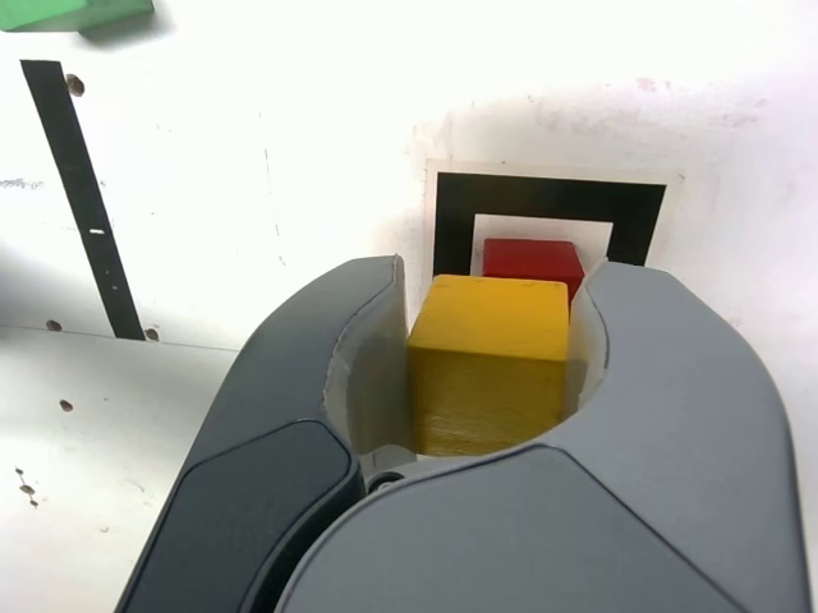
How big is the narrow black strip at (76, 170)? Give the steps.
True size ≈ 14.8 cm
Edges: (39, 61), (135, 339)
Size in the image = √((135 − 39)² + (339 − 61)²) = 294 px
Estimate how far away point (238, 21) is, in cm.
20.2
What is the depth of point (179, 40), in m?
0.21
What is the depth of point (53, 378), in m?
0.32
